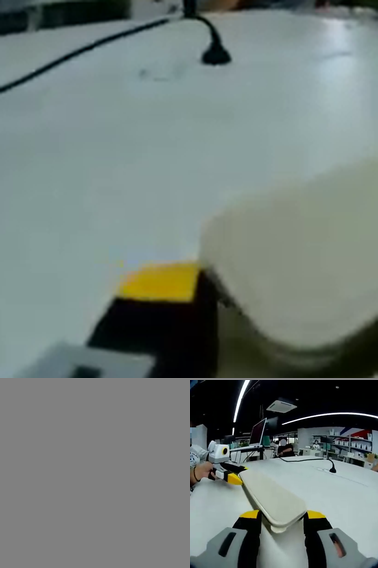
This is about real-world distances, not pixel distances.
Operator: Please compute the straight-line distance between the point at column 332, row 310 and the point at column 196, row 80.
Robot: They're about 13.1 inches apart.
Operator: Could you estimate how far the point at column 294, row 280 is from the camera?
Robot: It's 3.8 inches away.
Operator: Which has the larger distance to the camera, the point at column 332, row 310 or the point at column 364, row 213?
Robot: That would be the point at column 364, row 213.
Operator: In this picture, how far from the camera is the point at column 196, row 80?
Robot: It's about 15.3 inches away.
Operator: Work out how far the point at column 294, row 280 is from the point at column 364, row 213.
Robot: Just about 1.4 inches.
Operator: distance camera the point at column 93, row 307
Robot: Roughly 5.5 inches from the viewpoint.
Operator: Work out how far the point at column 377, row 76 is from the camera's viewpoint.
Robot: About 14.5 inches.
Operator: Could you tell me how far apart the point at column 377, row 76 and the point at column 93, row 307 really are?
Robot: Straight line: 14.7 inches.
